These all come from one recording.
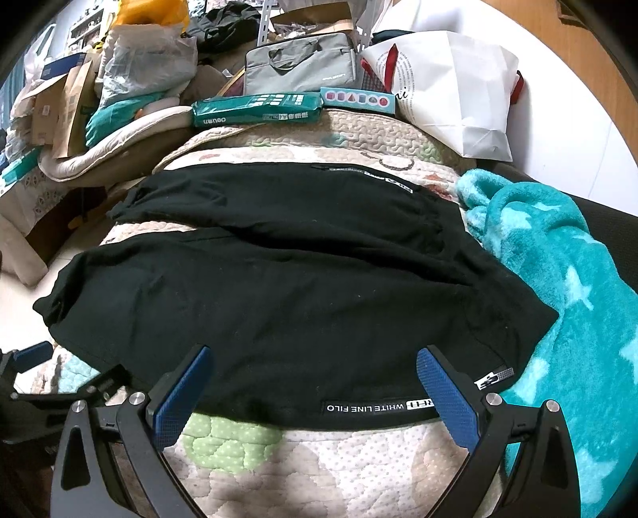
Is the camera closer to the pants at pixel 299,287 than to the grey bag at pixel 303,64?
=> Yes
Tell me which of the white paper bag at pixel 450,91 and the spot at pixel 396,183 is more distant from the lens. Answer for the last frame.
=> I think the white paper bag at pixel 450,91.
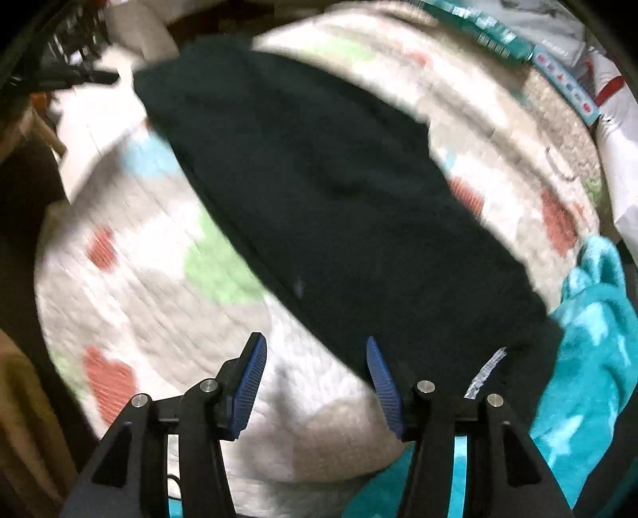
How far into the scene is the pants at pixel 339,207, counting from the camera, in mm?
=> The camera is 172 millimetres from the pants at pixel 339,207.
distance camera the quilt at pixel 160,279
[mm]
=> It's roughly 148 millimetres from the lens.
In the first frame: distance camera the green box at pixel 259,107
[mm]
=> Depth: 461 millimetres.
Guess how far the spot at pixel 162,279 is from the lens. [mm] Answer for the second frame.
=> The spot at pixel 162,279 sits about 148 millimetres away.
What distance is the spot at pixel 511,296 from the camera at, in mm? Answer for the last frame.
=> Estimated at 166 millimetres.
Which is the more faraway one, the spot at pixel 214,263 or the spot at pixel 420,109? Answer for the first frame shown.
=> The spot at pixel 420,109 is farther.
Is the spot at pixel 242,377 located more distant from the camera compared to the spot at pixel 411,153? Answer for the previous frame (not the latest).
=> No
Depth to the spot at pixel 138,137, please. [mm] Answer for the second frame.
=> I'd say 170 millimetres.
